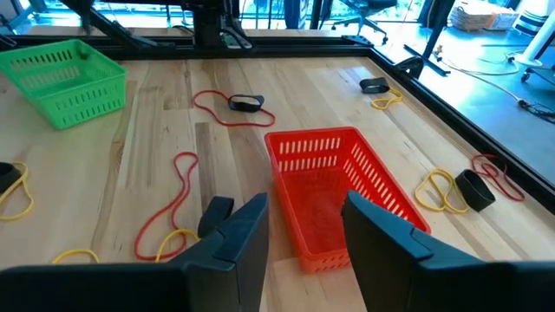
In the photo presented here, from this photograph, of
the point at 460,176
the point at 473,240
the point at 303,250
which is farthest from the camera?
the point at 460,176

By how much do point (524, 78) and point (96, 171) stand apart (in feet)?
12.91

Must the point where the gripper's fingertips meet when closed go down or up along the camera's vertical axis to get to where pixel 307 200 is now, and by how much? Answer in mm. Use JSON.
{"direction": "down", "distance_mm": 29}

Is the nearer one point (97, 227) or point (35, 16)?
point (97, 227)

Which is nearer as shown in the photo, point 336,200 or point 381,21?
point 336,200

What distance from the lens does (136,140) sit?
362 mm

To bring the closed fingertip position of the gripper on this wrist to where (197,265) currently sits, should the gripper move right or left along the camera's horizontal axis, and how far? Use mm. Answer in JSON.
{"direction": "left", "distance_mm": 22}

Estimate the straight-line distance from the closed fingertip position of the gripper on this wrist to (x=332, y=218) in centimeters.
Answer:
20.1

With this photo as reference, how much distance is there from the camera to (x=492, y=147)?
1.338 ft

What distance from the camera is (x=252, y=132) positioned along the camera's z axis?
403 millimetres

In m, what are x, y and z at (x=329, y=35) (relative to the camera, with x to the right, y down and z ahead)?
(0.116, -0.312, 0.714)

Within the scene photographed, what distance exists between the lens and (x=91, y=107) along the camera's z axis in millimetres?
372

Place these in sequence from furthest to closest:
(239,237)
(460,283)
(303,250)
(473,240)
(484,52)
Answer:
1. (484,52)
2. (473,240)
3. (303,250)
4. (239,237)
5. (460,283)

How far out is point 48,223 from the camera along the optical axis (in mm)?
262

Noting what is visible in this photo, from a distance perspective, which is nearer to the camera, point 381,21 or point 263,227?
point 263,227

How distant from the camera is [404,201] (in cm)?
25.9

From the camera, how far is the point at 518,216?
33.3 centimetres

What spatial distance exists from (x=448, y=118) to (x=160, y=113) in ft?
1.52

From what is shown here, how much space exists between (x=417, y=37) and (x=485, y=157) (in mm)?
3709

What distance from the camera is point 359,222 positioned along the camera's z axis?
0.281 feet

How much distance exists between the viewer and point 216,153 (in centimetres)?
36.0

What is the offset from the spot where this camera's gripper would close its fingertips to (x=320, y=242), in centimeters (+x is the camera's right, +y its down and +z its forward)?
(2.6, 6.5, 16.8)

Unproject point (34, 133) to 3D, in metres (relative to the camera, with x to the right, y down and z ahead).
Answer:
(-0.315, -0.030, 0.352)

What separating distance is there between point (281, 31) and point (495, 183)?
1.865 ft

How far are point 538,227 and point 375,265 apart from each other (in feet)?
1.21

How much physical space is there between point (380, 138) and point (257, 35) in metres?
0.41

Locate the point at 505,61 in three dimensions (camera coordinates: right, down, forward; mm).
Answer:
(2680, -1171, 3376)
